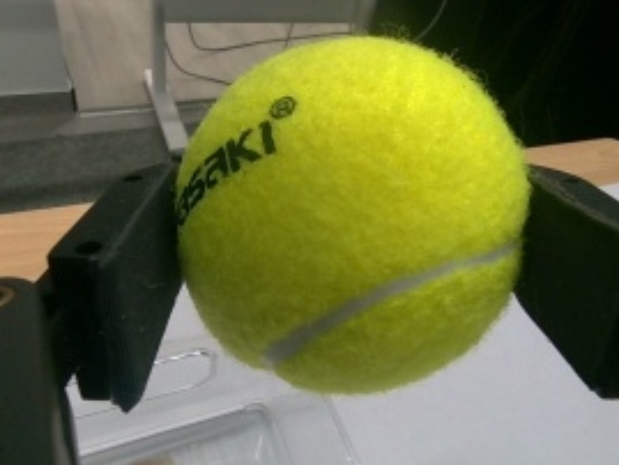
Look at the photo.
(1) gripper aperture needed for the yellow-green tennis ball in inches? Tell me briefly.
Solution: It's about 2.1 in across.
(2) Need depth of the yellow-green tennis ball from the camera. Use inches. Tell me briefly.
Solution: Roughly 2.5 in from the viewpoint.
